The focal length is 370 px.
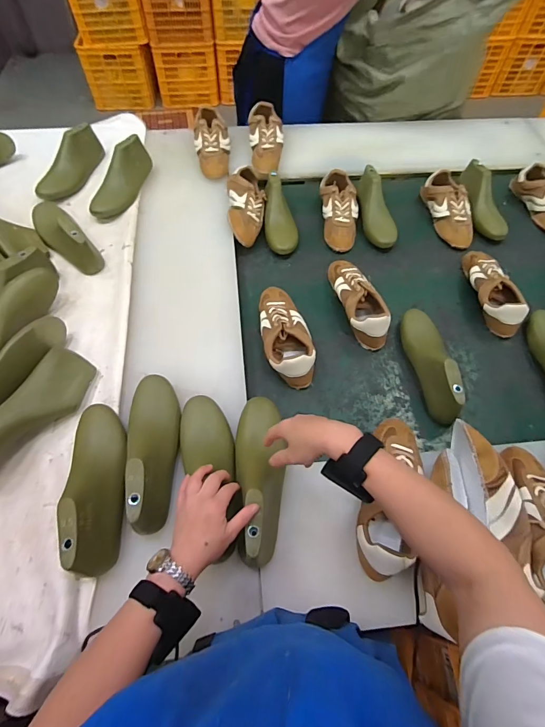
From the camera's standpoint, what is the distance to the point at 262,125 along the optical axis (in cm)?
106.0

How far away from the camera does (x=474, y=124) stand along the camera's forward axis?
122.9 cm

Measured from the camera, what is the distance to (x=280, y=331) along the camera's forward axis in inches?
29.73

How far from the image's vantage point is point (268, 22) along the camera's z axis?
3.585ft

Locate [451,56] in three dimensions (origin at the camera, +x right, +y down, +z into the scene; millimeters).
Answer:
(534, -916, 1105)

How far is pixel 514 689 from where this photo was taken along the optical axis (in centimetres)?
23.2

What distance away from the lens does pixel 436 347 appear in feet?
2.384

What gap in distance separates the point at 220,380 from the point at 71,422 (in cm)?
27.6

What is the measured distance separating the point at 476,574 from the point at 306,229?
87.1 centimetres

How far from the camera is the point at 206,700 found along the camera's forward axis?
24.6 centimetres

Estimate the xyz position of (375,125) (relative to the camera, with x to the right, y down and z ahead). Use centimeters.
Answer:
(34.7, -80.4, 125.2)

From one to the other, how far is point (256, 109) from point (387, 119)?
462 mm

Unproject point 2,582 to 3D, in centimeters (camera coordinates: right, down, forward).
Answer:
(-39.4, 32.0, 54.1)

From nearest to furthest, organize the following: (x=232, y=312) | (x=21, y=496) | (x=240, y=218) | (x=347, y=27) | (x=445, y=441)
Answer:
1. (x=21, y=496)
2. (x=445, y=441)
3. (x=232, y=312)
4. (x=240, y=218)
5. (x=347, y=27)

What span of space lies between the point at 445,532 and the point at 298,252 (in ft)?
2.511

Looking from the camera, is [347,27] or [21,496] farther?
[347,27]

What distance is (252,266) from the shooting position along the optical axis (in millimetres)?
935

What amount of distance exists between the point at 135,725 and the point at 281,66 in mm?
1420

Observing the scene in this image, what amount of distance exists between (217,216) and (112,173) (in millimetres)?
288

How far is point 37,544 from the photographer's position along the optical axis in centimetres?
57.0

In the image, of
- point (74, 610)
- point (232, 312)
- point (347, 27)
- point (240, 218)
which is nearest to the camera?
point (74, 610)

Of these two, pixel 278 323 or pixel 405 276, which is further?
pixel 405 276

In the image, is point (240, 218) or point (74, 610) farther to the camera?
point (240, 218)
